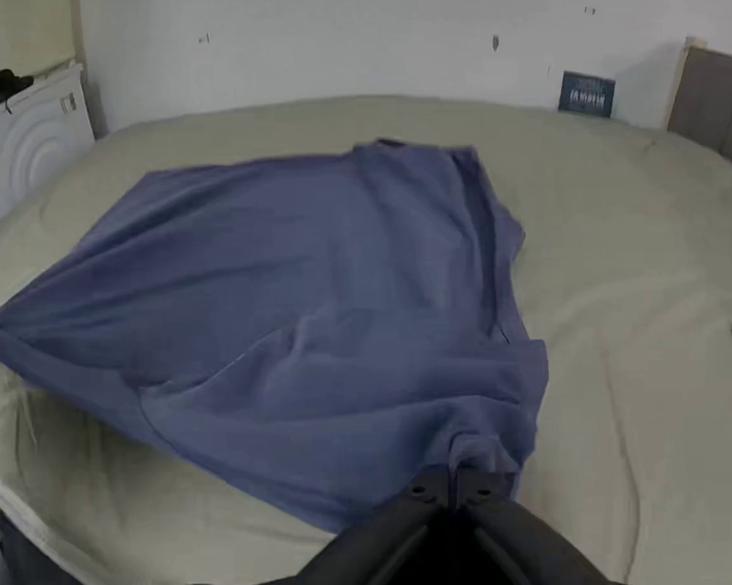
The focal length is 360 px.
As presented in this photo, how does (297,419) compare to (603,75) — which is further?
(603,75)

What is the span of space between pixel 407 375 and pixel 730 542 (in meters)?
0.25

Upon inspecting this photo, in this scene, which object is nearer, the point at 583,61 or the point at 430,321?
the point at 430,321

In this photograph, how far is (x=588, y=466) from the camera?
17.7 cm

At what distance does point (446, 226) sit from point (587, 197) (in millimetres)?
248

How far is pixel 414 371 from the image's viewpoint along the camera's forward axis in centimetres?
21.5

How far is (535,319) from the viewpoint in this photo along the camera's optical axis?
0.27 m

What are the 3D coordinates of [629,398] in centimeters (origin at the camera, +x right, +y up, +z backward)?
(18.5, -7.7, -20.4)

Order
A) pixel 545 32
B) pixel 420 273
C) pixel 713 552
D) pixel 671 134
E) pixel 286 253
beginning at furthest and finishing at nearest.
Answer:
pixel 545 32 → pixel 671 134 → pixel 286 253 → pixel 420 273 → pixel 713 552

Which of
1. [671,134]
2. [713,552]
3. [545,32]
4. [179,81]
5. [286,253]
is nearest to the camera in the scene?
[713,552]

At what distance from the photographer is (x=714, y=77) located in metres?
0.52

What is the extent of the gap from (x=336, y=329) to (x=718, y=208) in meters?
0.60

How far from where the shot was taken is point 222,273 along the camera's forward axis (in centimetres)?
31.9

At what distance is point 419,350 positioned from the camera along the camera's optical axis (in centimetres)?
22.8

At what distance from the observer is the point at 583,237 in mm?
346

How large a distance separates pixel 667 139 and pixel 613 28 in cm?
41.9

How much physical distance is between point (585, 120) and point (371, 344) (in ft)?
3.05

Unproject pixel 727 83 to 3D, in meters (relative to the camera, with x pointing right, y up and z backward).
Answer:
(0.816, 0.543, -0.466)

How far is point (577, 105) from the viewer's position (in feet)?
2.99

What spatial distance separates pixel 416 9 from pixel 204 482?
1176 millimetres

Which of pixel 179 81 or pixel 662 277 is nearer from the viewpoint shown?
pixel 662 277

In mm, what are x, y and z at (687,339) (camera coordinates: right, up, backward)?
(276, -40, -227)

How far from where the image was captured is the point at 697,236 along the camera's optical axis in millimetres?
326
